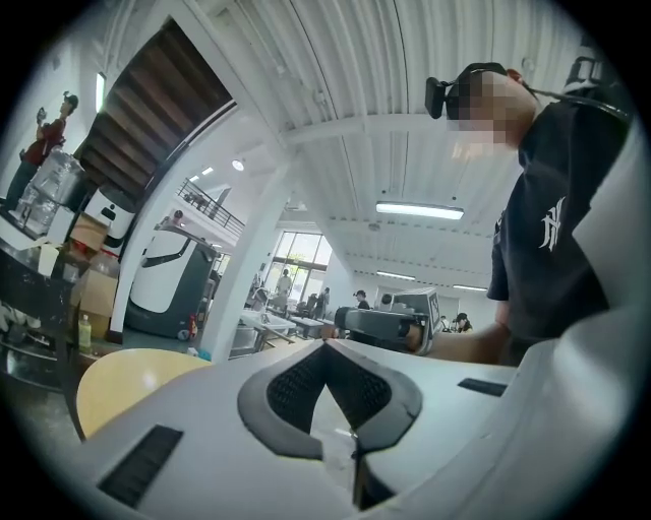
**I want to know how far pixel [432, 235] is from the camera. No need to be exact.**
252 cm.

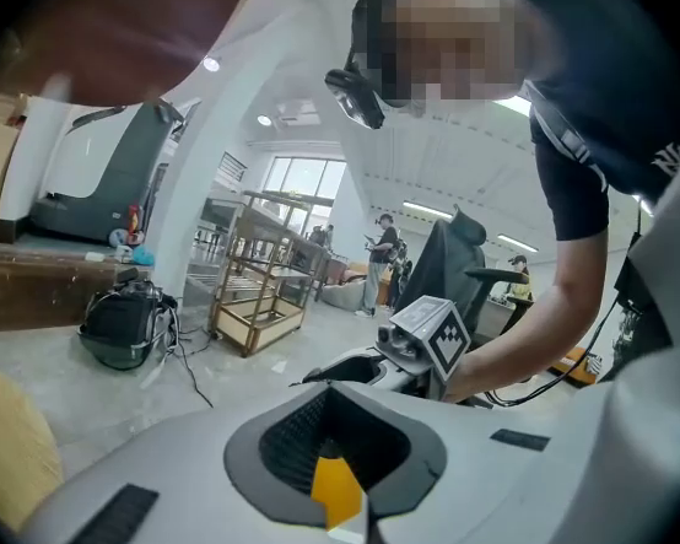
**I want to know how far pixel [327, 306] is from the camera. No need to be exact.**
270 cm.

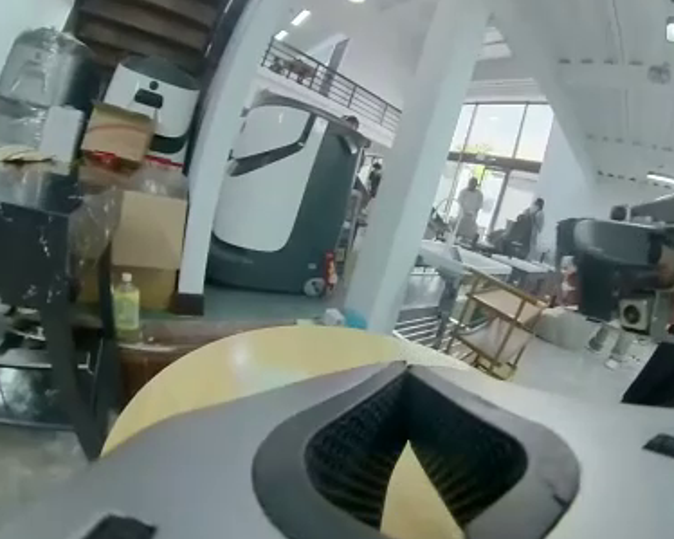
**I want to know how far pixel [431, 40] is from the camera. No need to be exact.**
111 cm.

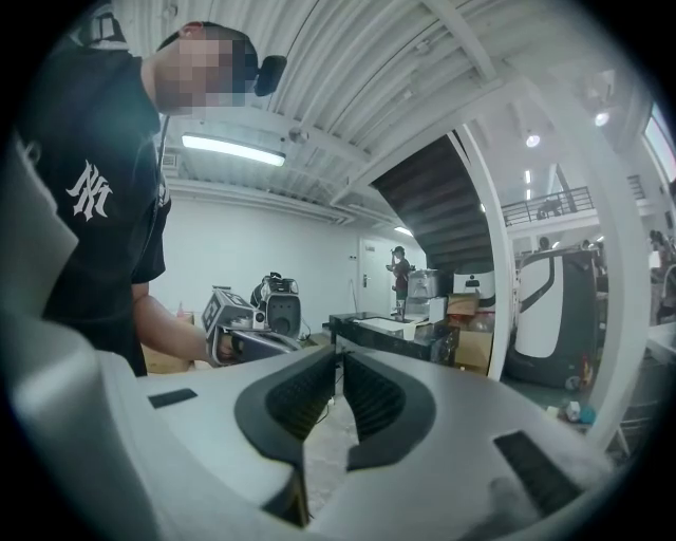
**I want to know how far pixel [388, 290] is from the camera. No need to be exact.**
415 cm.

